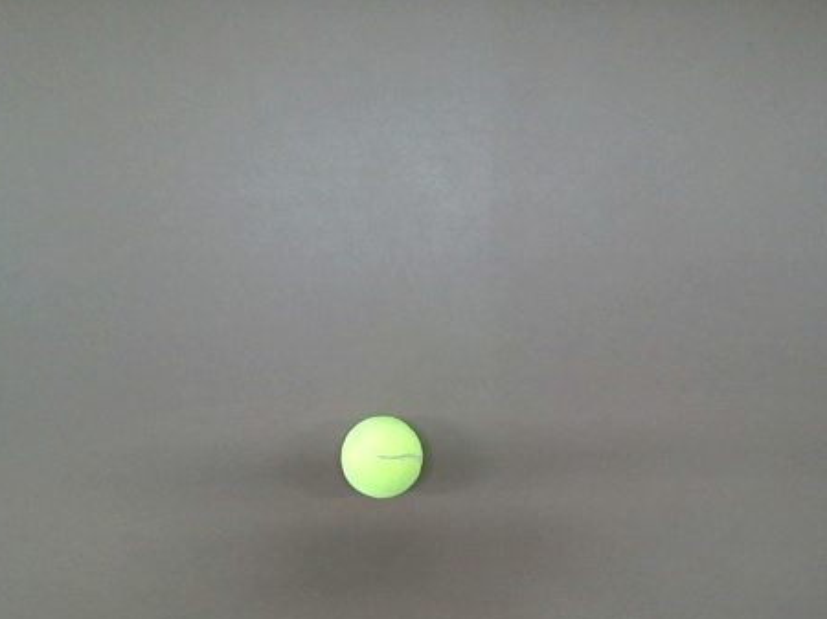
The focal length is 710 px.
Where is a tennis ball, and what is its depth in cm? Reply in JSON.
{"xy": [381, 447], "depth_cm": 57.1}
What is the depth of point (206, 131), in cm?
57.2
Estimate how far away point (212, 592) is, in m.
0.620
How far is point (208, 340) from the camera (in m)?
0.596
